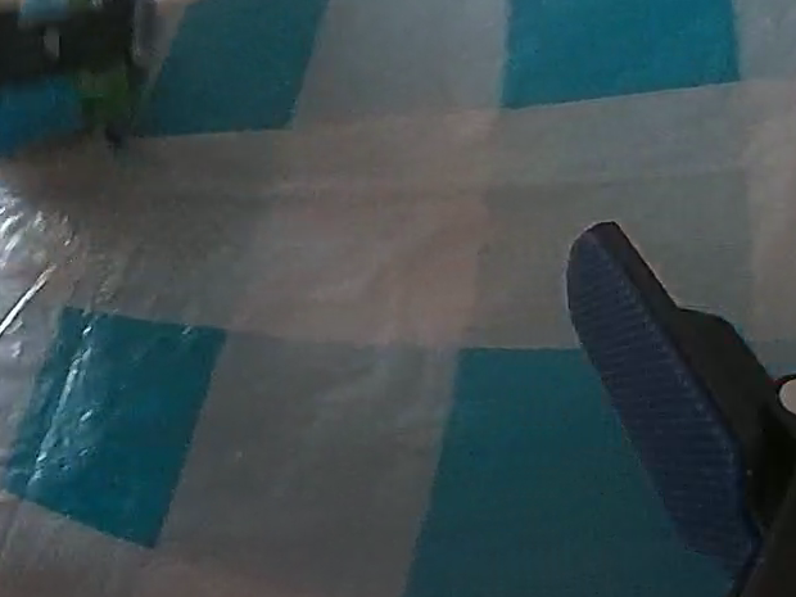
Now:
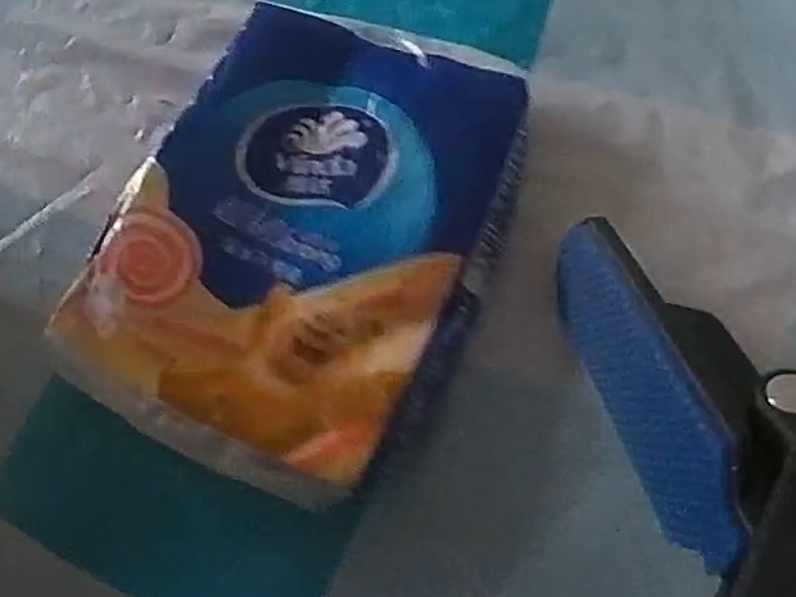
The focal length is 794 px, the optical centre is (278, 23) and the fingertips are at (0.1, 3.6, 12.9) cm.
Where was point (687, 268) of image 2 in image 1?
[393, 234]
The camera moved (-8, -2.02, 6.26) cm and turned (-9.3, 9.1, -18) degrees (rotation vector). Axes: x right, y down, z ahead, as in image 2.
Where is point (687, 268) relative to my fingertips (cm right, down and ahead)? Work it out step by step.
In image 1: (393, 234)
Lens distortion: too large to triangulate
Depth by eye ≈ 11.2 cm
Right of the camera ≈ 6.6 cm
Down from the camera ≈ 4.0 cm
Offset = (right, down, depth) - fingertips = (6.6, 4.0, 11.2) - (0.1, 3.6, 12.9) = (6.5, 0.4, -1.7) cm
Would closing now pinch that exact spot? no
